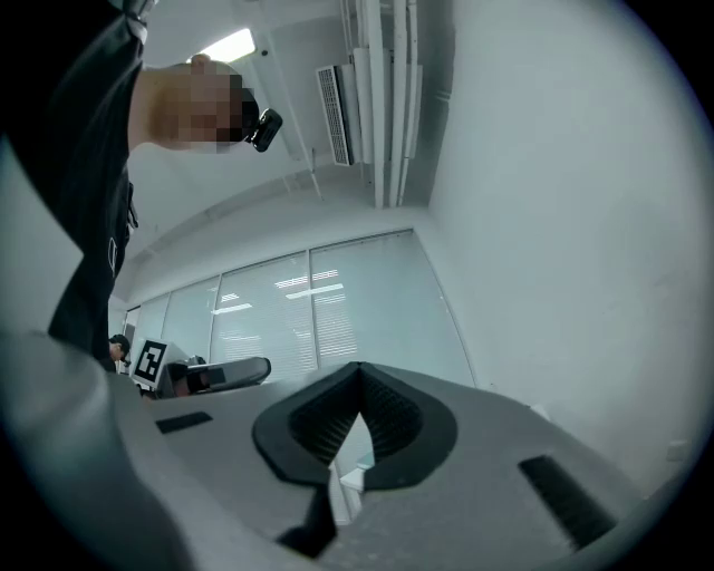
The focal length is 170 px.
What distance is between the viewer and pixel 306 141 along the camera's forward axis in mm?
1581

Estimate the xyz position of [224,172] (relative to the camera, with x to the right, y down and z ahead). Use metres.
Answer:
(-1.683, -1.388, 1.526)

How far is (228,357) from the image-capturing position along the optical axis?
125.5 cm

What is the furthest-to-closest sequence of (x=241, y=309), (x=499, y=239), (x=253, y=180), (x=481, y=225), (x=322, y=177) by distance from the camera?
(x=322, y=177) > (x=253, y=180) > (x=241, y=309) > (x=481, y=225) > (x=499, y=239)

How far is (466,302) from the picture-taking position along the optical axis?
49.20 inches

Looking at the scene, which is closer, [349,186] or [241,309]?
[241,309]

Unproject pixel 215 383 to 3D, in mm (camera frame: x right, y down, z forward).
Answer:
(-165, 114, 140)

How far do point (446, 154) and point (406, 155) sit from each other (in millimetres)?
355

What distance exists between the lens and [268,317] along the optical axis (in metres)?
1.399

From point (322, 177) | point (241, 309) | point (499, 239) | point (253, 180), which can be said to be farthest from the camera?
point (322, 177)

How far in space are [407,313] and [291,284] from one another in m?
1.071

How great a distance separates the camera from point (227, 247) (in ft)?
6.135

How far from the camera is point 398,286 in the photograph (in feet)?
4.650

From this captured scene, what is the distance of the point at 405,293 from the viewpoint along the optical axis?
1.379m

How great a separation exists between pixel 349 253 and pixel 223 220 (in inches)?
89.71

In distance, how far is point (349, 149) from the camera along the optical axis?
4.294 feet

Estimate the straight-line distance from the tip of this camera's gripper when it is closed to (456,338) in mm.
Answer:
1345

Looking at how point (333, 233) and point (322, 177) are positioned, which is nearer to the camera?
point (333, 233)

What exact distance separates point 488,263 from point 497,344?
0.634 m

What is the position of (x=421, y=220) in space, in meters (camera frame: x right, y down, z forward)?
(0.657, -0.687, 1.697)

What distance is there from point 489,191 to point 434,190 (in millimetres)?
764

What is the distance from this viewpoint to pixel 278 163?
165.4 centimetres

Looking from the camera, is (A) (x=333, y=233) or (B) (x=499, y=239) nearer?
(B) (x=499, y=239)

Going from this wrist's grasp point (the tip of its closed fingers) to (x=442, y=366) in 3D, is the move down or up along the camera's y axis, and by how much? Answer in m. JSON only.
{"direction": "down", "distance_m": 0.550}

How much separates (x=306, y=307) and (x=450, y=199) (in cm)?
160.4

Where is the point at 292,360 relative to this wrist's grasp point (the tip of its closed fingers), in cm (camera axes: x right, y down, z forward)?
(-52.6, 55.7, 110.7)

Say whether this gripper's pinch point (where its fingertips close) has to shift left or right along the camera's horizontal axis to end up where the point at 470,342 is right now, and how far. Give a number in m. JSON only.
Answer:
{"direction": "right", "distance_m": 0.841}
